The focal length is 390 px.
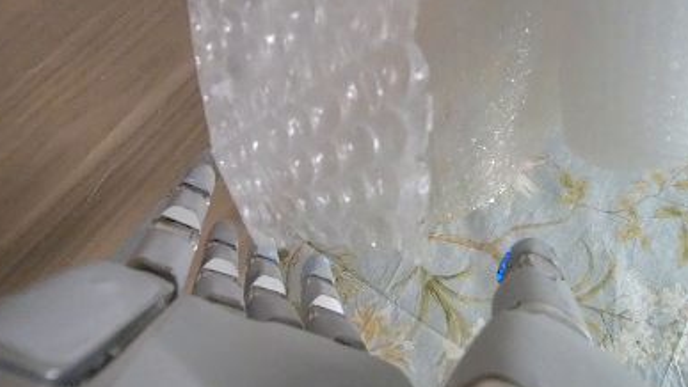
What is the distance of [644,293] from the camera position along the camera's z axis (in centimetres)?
51.2

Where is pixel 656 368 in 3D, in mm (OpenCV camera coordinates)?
(374, 196, 481)

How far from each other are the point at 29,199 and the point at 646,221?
0.66m

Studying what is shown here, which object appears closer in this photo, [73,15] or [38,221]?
[73,15]

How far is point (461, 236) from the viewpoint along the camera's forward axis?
1.853 ft

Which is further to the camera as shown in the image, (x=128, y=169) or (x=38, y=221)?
(x=128, y=169)

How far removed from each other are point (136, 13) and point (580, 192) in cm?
56.5

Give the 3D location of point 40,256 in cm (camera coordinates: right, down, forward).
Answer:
(-19.5, 3.8, 23.9)

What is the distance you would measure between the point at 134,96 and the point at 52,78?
5.3 cm

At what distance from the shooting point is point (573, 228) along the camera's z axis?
54.9 centimetres

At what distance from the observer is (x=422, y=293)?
1.772ft

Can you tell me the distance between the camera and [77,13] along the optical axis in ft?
0.66

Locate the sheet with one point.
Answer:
[315, 75]

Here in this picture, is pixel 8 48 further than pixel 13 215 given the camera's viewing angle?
No

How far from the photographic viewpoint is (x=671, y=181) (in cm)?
56.0

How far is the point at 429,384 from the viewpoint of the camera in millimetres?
498

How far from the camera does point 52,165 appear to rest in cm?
22.2

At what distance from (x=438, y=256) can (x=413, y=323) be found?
0.09m
